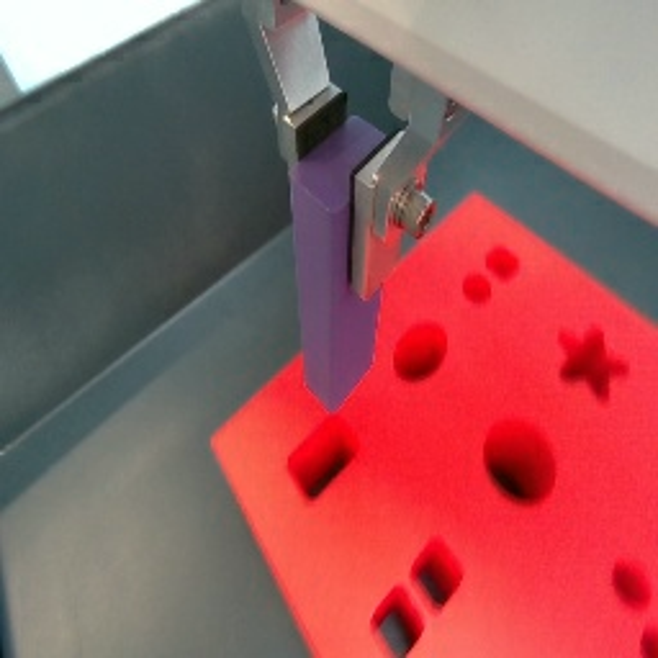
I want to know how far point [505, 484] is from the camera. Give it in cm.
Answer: Roughly 24.2 centimetres from the viewpoint.
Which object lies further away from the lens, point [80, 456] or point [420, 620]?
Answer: Farther: point [80, 456]
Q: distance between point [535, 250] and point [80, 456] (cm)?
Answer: About 33.8 centimetres apart.
